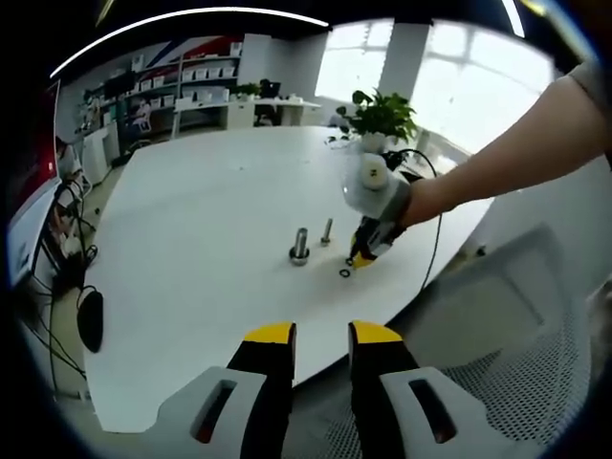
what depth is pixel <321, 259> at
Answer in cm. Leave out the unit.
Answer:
37.0
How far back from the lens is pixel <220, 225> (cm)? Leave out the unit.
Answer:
38.8
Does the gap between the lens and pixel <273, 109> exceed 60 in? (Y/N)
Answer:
Y
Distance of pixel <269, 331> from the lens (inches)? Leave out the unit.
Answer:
3.6
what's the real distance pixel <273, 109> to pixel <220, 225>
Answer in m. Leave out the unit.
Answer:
3.933
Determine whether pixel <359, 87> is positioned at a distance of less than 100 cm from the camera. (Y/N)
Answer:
N
